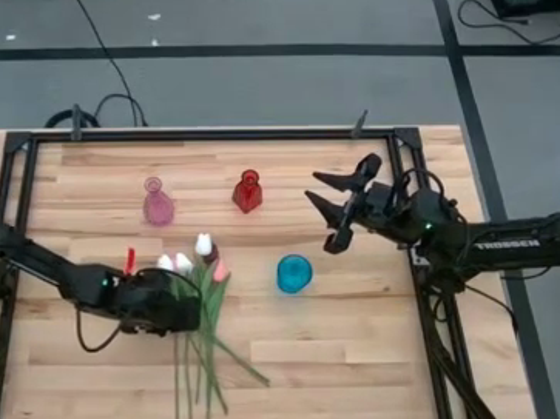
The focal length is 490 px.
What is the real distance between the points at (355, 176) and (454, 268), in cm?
25.1
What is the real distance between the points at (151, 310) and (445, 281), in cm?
54.8
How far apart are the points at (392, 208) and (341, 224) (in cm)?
9.3
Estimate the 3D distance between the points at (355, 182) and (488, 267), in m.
0.285
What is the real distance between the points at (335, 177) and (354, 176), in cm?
3.1
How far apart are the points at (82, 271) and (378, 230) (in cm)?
50.7
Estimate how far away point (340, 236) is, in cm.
82.3
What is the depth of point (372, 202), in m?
0.793
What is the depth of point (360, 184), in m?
0.861
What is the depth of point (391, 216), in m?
0.844
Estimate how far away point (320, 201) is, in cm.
85.6
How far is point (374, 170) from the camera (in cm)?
85.9
